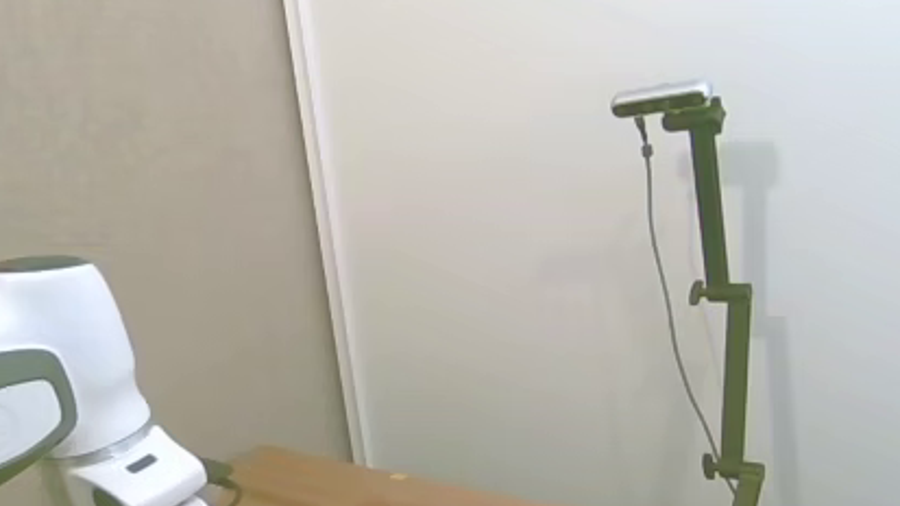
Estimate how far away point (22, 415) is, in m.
0.53
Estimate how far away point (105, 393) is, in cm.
58.9
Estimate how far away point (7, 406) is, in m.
0.52
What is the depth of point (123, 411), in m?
0.60
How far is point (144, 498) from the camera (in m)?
0.57
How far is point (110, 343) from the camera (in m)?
0.59
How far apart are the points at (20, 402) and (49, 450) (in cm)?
4.1
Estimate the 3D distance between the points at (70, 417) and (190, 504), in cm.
10.3
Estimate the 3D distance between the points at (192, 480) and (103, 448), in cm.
6.6
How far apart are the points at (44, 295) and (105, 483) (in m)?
0.13
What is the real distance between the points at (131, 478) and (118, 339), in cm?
9.7
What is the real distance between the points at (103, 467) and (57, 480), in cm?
3.6
